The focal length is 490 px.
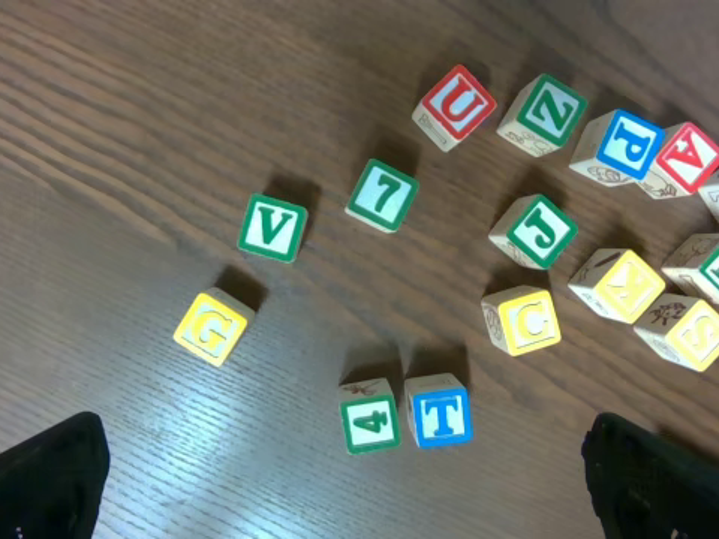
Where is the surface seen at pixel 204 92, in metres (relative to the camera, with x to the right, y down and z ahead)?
(-0.090, -0.103, 0.278)

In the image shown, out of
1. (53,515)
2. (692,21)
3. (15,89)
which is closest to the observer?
(53,515)

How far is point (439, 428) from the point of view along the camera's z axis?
0.266m

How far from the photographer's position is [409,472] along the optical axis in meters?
0.298

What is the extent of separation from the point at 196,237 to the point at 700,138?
0.933 ft

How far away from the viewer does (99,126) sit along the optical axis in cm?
27.5

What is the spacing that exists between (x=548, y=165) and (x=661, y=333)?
4.49 inches

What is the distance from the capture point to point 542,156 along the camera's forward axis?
29.3 centimetres

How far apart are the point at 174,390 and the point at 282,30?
220 mm

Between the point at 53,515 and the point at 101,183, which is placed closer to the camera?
the point at 53,515

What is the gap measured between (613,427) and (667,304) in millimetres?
241

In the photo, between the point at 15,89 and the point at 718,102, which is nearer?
the point at 15,89

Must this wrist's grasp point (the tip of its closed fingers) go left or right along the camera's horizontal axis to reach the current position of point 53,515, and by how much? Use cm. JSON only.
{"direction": "left", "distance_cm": 4.9}

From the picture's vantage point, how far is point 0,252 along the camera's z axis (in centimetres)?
27.5

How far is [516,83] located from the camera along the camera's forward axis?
0.949ft

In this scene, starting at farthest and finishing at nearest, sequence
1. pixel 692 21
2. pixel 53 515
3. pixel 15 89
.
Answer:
pixel 692 21 → pixel 15 89 → pixel 53 515

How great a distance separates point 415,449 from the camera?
11.71 inches

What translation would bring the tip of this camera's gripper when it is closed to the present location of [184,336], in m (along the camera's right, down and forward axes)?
(-0.088, 0.001, 0.159)

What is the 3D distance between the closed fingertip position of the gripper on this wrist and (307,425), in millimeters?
208

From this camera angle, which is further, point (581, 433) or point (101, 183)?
point (581, 433)

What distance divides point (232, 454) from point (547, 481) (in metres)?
0.194

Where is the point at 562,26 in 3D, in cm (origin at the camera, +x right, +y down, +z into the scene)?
(11.9, -14.4, 28.9)

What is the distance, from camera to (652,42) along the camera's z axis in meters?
0.293

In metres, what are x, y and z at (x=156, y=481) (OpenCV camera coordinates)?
(-0.123, 0.128, 0.289)

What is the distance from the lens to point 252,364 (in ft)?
0.945

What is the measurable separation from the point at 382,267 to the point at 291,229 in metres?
0.063

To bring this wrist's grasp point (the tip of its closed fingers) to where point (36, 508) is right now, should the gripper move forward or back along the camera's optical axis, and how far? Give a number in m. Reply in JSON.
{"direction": "back", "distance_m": 0.019}
